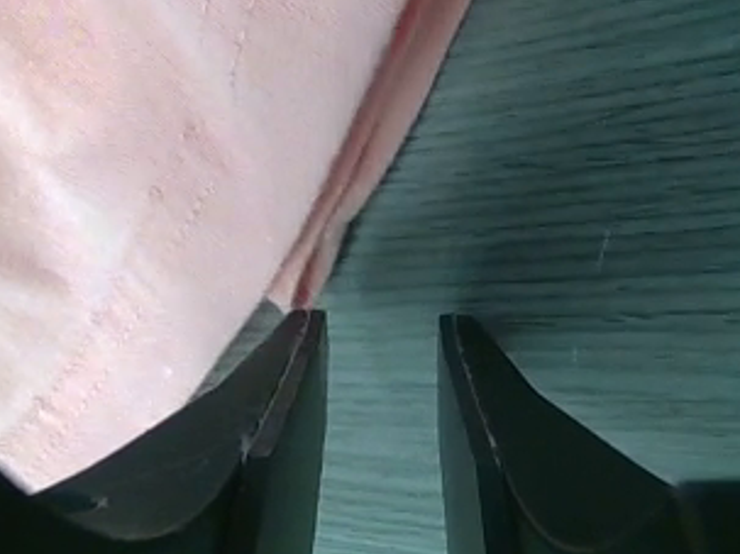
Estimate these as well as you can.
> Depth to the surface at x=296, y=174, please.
0.137 metres
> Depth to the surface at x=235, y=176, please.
0.153 metres
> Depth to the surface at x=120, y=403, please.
0.204 metres
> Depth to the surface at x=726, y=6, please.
0.113 metres
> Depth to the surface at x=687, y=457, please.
0.144 metres
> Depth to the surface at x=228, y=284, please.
0.172 metres
